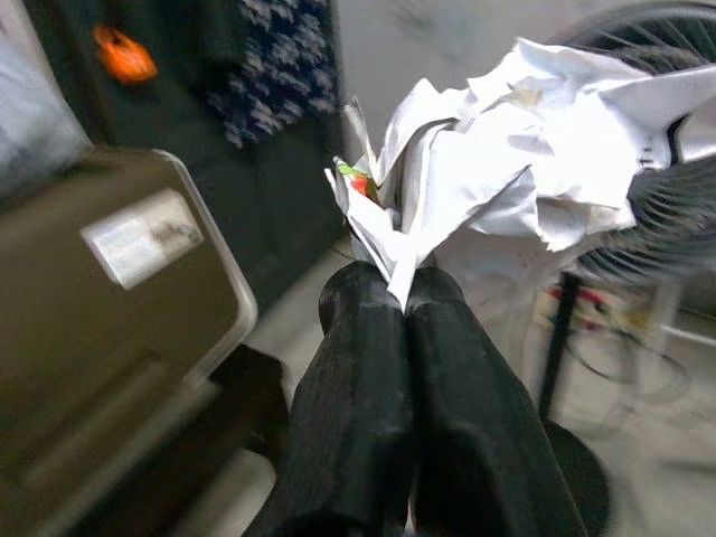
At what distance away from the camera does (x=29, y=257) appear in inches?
12.95

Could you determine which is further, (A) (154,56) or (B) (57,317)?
(A) (154,56)

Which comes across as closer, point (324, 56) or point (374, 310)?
point (374, 310)

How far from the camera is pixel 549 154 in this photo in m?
0.112

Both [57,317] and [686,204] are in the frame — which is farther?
[686,204]

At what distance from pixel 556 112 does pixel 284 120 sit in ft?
3.530

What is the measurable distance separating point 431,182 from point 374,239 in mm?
20

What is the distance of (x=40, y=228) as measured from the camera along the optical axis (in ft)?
1.108

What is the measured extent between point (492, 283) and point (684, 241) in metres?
0.423

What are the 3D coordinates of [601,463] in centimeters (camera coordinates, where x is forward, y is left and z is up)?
(83.8, -44.8, -36.7)

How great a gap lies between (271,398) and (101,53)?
0.633 meters

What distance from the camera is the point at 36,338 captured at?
0.328 metres

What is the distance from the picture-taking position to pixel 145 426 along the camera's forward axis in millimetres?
397

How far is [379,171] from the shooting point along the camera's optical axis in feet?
0.373

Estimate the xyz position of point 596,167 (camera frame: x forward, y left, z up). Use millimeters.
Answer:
(118, -62, 25)

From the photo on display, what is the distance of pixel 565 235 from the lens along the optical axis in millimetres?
113

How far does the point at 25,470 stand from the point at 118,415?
6.8cm

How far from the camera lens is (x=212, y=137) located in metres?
0.986

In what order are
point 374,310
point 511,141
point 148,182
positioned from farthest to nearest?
point 148,182 → point 511,141 → point 374,310

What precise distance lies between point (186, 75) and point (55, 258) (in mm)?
665

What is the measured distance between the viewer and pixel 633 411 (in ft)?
3.081

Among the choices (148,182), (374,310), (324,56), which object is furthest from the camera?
(324,56)

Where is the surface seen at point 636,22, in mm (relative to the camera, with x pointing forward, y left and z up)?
(389, -237, 206)
